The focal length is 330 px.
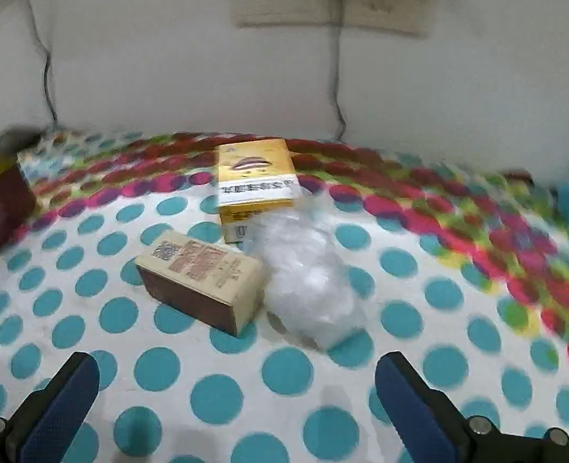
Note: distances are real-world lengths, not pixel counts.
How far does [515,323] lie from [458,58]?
0.708 ft

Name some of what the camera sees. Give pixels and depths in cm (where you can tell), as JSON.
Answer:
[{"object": "clear plastic bag", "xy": [309, 271]}, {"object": "yellow carton", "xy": [255, 187], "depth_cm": 20.3}, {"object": "beige carton", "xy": [201, 279], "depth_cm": 14.8}]

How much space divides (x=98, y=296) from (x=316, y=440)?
14.7cm

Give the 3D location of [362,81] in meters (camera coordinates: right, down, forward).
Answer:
(0.074, -0.136, 0.276)

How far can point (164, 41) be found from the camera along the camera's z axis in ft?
0.952

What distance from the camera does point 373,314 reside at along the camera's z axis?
165mm

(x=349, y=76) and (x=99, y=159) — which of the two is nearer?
(x=349, y=76)

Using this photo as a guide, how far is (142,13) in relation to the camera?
0.271 metres

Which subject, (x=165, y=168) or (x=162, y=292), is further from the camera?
(x=165, y=168)

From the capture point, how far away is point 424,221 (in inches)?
8.82

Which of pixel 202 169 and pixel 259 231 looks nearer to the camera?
pixel 259 231

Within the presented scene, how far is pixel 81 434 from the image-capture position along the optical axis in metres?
0.110

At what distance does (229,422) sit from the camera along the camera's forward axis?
0.122m

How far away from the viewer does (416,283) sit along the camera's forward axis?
0.181 meters

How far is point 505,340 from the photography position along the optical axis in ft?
0.484

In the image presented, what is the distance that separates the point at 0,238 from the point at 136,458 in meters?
0.228

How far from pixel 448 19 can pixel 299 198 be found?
0.694 feet

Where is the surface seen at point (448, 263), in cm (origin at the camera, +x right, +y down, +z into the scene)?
(10.5, 1.8, 19.2)
